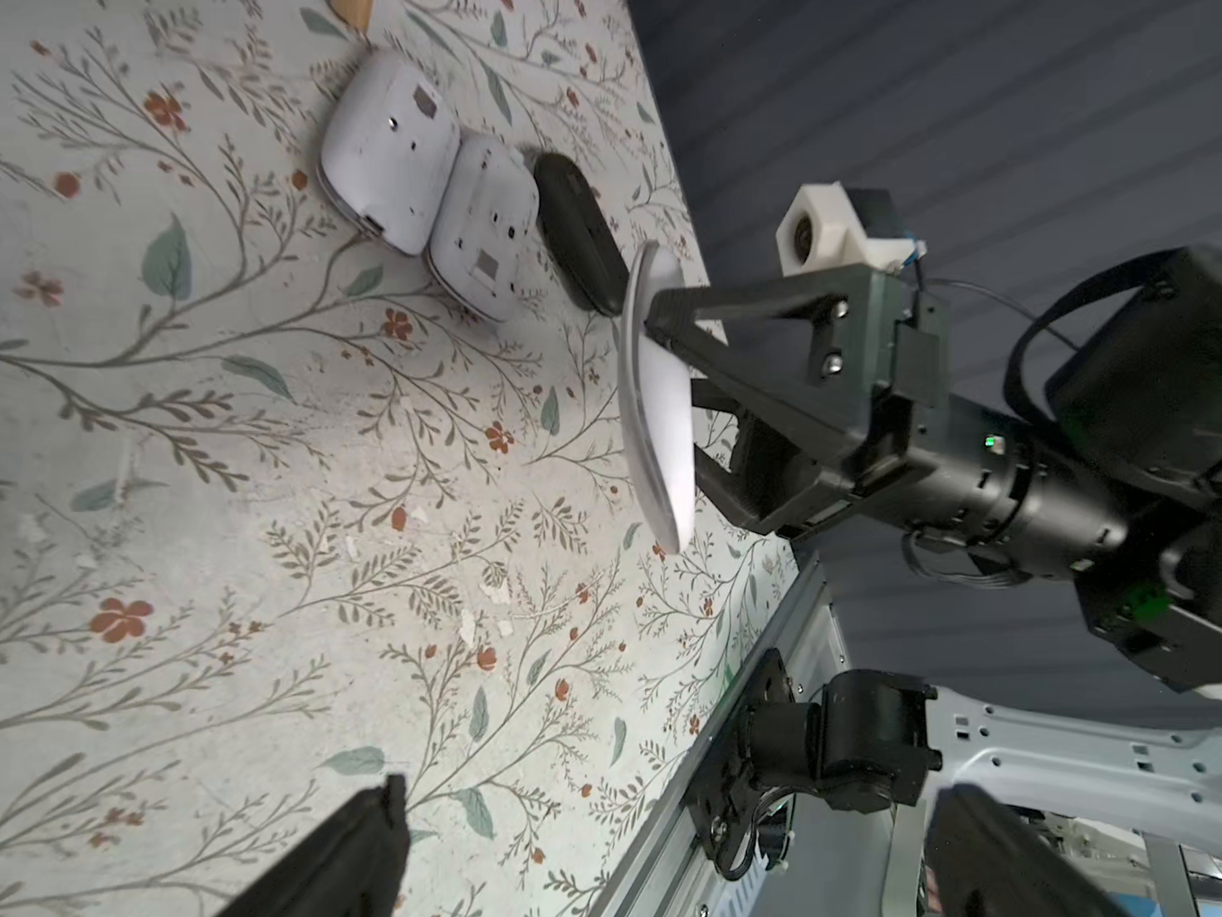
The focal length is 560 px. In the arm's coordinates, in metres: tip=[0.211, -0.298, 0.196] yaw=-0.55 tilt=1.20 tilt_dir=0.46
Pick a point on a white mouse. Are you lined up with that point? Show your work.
White mouse: at (393, 133)
Going straight down, the gripper lands at: (239, 797)
Error right in the picture ≈ -0.024 m, after correcting for the viewing angle (in raw pixels, the point is right of the landing spot)
Error up in the picture ≈ 0.268 m
Picture right, in the arm's axes = (cos(yaw), sin(yaw)) = (cos(-0.55), sin(-0.55)) = (0.853, -0.523)
Picture up, in the arm's axes = (-sin(yaw), cos(yaw)) = (0.523, 0.853)
Move = error right * picture right + error up * picture up = -0.024 * (0.853, -0.523) + 0.268 * (0.523, 0.853) = (0.120, 0.241) m
Target = tip + move = (0.211, -0.298) + (0.120, 0.241) = (0.331, -0.057) m
Length of the move = sqrt(0.120^2 + 0.241^2) = 0.269 m
Lined up (within 0.02 m)? 0.269 >= 0.02, so no
